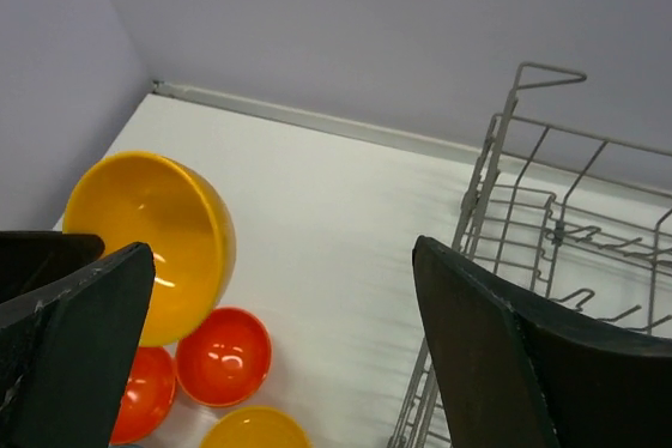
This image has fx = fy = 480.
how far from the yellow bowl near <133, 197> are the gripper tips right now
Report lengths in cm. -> 17.6 centimeters
